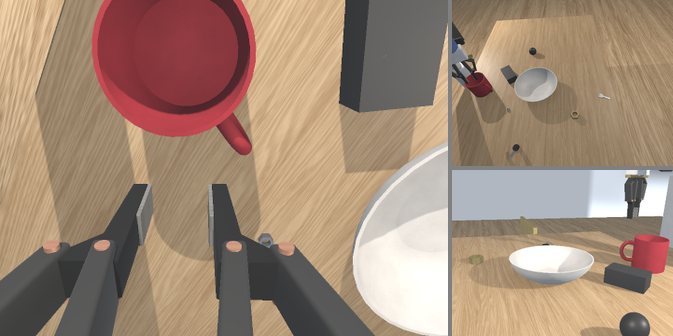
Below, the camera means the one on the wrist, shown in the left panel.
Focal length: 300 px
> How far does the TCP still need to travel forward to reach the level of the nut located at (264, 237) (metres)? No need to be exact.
0.12 m
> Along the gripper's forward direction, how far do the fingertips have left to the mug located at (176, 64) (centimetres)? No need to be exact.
13 cm
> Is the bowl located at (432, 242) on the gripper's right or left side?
Right
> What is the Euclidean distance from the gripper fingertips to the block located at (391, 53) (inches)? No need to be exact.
7 in
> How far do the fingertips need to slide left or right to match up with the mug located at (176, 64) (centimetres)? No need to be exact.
1 cm left
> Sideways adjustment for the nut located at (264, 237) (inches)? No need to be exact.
3 in right
